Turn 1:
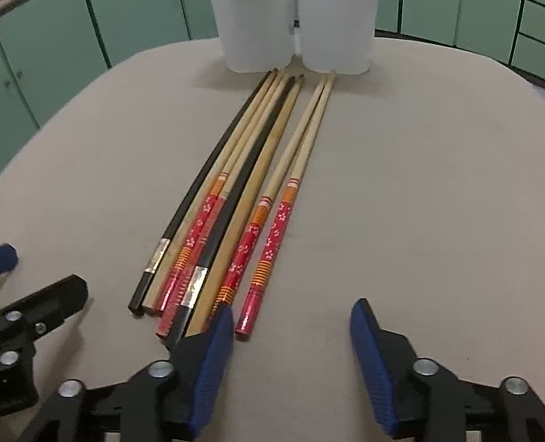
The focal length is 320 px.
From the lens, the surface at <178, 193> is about 18.5 centimeters away.
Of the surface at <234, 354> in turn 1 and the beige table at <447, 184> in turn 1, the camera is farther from the beige table at <447, 184> in turn 1.
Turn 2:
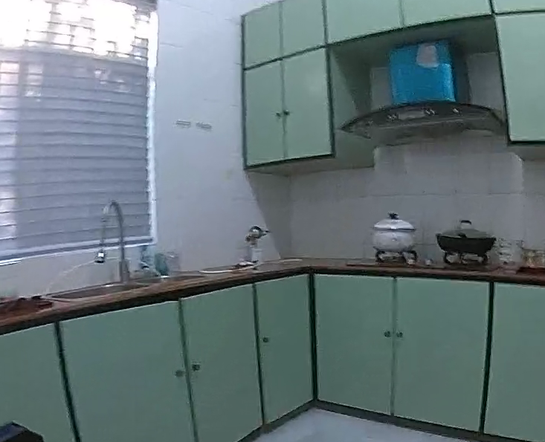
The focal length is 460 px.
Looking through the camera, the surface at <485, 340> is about 175.7 centimeters away.
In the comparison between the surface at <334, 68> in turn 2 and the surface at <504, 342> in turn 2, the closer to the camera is the surface at <504, 342> in turn 2.
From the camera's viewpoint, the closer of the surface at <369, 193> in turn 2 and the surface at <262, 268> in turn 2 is the surface at <262, 268> in turn 2.
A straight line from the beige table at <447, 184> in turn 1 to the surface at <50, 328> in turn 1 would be 21.8 centimeters long.
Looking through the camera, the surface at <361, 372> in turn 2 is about 216.1 centimeters away.
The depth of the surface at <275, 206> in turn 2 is 301.0 centimeters.
